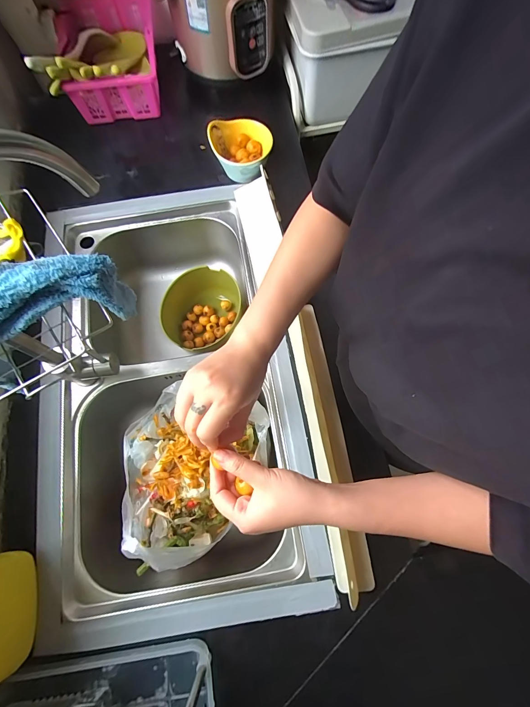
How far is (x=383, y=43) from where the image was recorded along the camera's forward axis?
2.146ft

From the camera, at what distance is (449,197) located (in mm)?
208

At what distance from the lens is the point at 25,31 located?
2.123ft

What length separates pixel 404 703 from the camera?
0.404 m

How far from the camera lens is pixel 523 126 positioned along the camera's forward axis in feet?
0.559

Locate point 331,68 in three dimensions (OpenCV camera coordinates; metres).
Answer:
(0.138, -0.595, 0.677)

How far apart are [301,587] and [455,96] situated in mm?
561

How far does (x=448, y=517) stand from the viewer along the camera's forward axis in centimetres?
26.2

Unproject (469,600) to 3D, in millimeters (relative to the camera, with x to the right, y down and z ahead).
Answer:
(344, 416, 476)

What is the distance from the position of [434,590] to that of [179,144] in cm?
106.0

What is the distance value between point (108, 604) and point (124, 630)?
0.149 ft

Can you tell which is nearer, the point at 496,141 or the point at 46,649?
the point at 496,141

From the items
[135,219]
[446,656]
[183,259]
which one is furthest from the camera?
[183,259]

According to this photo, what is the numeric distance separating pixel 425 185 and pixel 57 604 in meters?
0.684

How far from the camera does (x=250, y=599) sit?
0.419 m

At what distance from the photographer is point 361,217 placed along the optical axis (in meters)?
0.299

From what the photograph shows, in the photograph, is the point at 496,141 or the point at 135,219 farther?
the point at 135,219

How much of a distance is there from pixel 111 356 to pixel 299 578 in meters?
0.471

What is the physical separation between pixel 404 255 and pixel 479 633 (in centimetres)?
59.2

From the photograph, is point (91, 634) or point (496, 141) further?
point (91, 634)

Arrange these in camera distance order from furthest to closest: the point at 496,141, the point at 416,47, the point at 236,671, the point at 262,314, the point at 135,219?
the point at 135,219, the point at 236,671, the point at 262,314, the point at 416,47, the point at 496,141

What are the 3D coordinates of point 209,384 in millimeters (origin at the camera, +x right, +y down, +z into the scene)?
(-50, 30, 268)

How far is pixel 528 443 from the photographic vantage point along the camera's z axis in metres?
0.182
